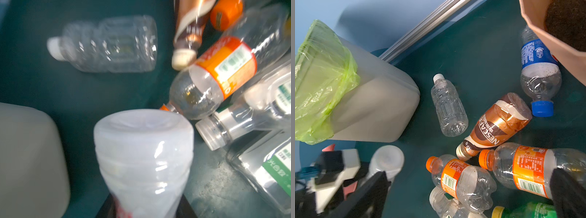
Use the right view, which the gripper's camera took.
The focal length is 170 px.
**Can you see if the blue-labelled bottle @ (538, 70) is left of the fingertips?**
no

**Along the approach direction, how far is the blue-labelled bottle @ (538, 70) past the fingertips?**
roughly 0.176 m

